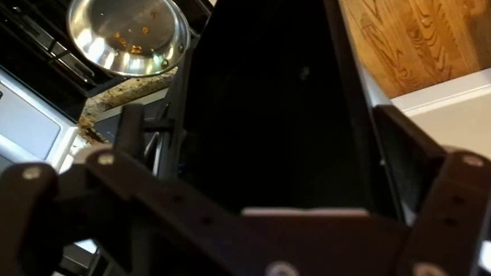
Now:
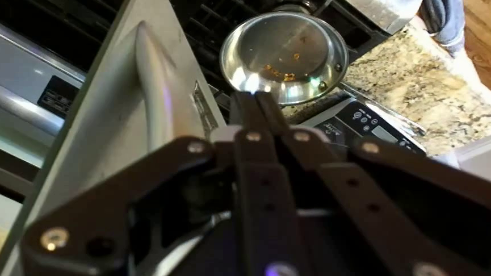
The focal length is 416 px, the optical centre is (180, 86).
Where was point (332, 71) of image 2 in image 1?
[175, 51]
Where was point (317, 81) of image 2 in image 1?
[160, 58]
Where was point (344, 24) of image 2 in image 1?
[192, 8]
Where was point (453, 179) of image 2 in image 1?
on the gripper
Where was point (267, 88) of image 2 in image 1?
[111, 55]
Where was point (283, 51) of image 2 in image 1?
[133, 22]
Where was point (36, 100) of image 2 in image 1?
out of view
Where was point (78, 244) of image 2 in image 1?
on the gripper
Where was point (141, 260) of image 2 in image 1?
on the gripper
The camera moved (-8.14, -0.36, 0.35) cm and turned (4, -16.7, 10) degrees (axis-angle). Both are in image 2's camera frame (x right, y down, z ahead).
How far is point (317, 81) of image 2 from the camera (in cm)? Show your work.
Same point in image 1: (160, 58)
Lens distortion: small
Corrected for the turn = (160, 58) rotated by (-4, 16.7, -10) degrees = (280, 80)
Parallax in x = 280 - 317 = -37 px
Pixels from centre = 280 - 180 = 100 px
Depth = (focal length · move right - pixels from centre · move ahead) / parallax = (416 · (-8.14) - 100 · 0.35) / (-37) = (-3386.24 - 35) / (-37) = -3421.24 / (-37) = 92.5 cm
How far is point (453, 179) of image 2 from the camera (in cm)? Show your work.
Same point in image 1: it moves with the camera, so can't triangulate
Estimated depth ≈ 10.6 cm
